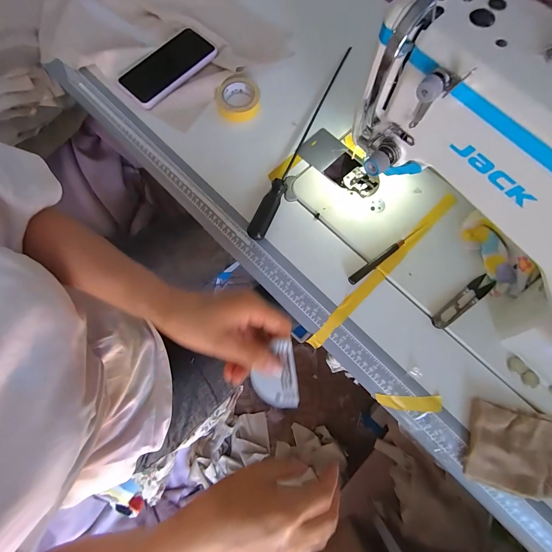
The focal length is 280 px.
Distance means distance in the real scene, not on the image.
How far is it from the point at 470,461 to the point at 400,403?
8.9cm

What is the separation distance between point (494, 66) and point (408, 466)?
912mm

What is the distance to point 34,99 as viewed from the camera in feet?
1.73

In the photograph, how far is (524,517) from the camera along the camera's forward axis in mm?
315

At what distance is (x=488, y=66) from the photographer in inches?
7.65

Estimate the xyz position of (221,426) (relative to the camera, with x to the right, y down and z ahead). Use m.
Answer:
(-0.190, 0.526, 0.985)

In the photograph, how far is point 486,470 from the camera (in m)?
0.31

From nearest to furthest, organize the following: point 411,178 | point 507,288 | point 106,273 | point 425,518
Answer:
point 106,273, point 507,288, point 411,178, point 425,518

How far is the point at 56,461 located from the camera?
0.723 ft

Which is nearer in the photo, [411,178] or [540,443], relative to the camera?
[540,443]

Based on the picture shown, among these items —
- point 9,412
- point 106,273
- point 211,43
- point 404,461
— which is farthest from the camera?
point 404,461

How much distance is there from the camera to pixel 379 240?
391 mm

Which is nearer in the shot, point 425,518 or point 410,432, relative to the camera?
point 410,432

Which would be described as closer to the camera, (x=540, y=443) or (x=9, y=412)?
(x=9, y=412)

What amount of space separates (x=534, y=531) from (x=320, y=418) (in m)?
0.76

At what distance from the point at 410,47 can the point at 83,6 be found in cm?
62.2

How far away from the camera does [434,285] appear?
37.5cm

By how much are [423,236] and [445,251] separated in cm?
3.5

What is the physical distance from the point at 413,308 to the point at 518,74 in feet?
0.87

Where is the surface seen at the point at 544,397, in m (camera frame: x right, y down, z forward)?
(0.319, 0.145, 0.335)

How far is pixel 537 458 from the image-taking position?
310 mm

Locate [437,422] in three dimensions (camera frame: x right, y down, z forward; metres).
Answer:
(0.193, 0.175, 0.337)

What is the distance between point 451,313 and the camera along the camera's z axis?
0.36 metres
